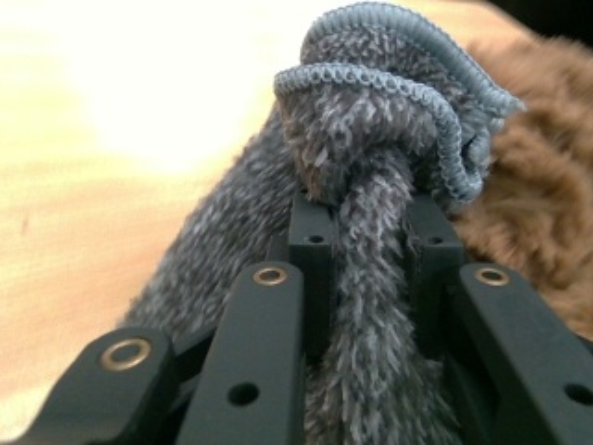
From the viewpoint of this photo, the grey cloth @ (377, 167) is 9.8 centimeters away.
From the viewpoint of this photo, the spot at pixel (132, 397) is 5.3 centimeters away.
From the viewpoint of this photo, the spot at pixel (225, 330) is 6.3 centimeters away.
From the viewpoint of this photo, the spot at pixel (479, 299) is 6.6 centimeters away.
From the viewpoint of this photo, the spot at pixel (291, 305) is 6.8 centimeters away.
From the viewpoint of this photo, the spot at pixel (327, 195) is 9.7 centimeters away.
